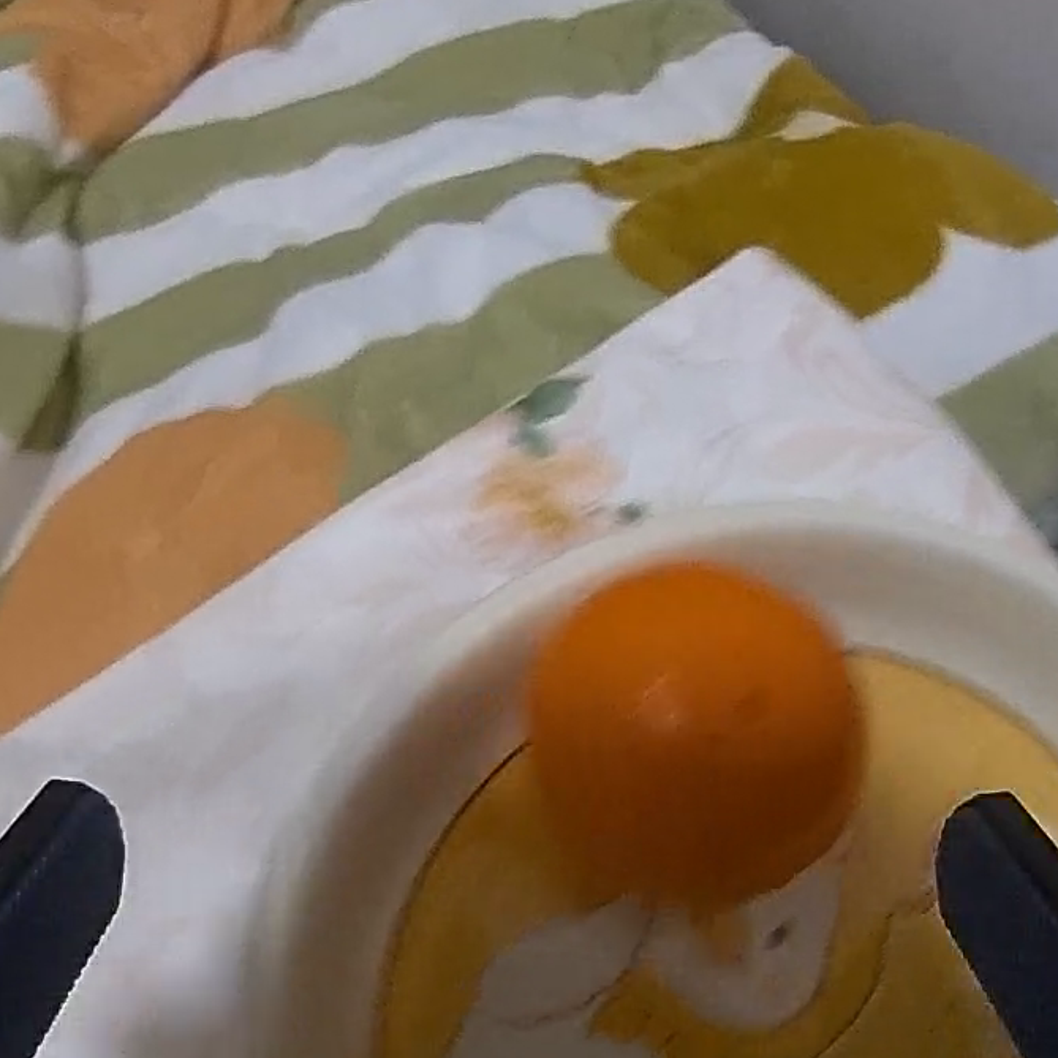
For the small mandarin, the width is 53 mm.
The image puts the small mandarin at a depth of 140 mm.
